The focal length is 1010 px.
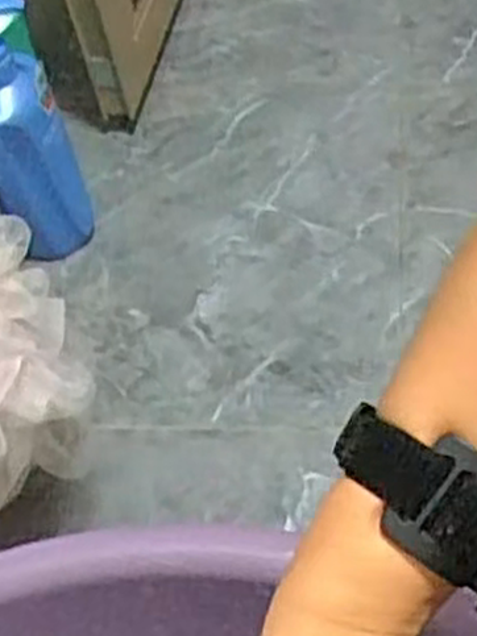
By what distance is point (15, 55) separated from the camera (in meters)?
0.809

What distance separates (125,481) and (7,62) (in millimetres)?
336

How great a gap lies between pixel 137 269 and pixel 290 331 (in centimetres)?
16.3

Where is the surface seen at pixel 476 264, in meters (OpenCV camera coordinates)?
(0.071, -0.016, 0.296)

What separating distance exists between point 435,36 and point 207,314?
0.421 m

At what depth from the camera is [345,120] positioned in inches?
39.04

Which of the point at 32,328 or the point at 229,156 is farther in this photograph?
the point at 229,156

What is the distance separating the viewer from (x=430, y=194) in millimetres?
912

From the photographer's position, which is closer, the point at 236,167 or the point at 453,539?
the point at 453,539

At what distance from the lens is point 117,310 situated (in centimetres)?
88.9

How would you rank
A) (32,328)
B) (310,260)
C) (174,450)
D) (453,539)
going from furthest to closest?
(310,260)
(174,450)
(32,328)
(453,539)

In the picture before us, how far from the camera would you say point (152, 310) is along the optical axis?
89.0 centimetres

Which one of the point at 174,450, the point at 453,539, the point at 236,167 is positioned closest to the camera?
the point at 453,539

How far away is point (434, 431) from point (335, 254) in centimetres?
60.2

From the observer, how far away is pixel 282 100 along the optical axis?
1044mm

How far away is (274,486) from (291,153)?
1.212 ft

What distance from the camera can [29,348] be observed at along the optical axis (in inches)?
24.05

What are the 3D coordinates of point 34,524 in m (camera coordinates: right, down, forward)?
(-0.148, 0.151, 0.762)

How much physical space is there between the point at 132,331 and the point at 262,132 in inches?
10.54

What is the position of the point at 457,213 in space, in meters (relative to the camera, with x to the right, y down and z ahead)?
(0.197, -0.093, 0.891)

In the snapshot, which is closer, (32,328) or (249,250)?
(32,328)

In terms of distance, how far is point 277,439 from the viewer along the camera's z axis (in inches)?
30.59

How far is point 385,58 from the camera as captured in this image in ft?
3.433
